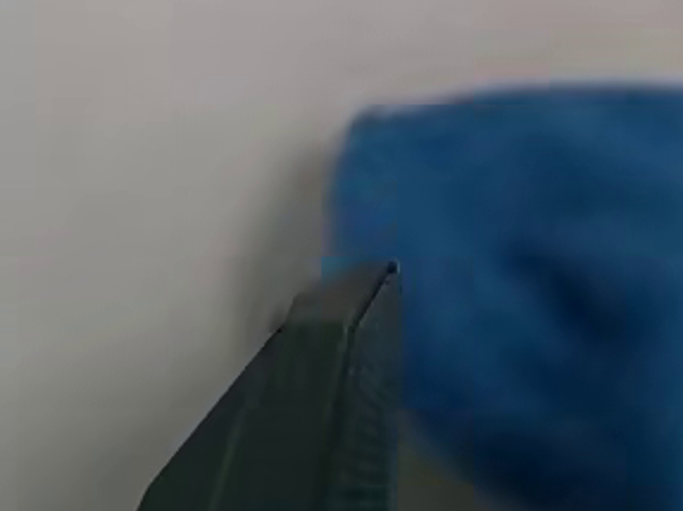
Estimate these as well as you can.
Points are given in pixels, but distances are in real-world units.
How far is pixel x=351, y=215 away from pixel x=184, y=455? Roughly 7.3 centimetres.
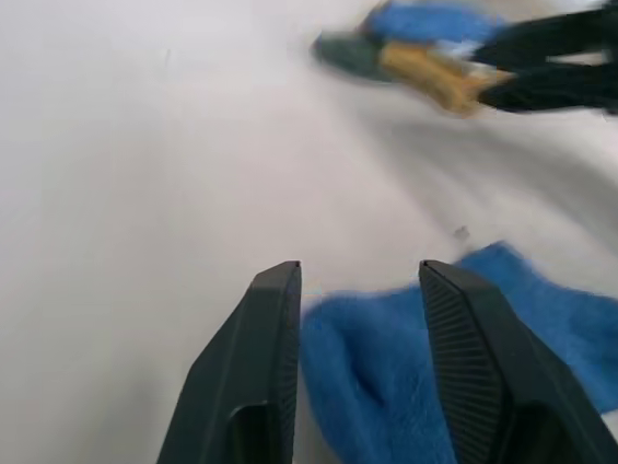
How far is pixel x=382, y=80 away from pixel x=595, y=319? Roughly 23.2 centimetres.
